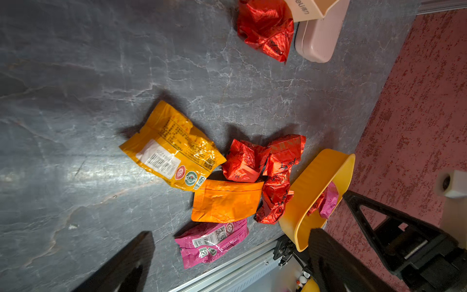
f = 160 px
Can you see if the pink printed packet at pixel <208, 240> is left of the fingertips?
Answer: Yep.
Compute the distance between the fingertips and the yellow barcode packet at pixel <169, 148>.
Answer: The yellow barcode packet at pixel <169, 148> is 3.5 inches away.
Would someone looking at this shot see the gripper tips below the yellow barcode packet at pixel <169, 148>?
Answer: Yep.
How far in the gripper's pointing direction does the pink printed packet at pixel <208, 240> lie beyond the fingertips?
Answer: Approx. 3.3 inches.
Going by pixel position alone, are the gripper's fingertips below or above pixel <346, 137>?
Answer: The gripper's fingertips appear below pixel <346, 137> in the picture.
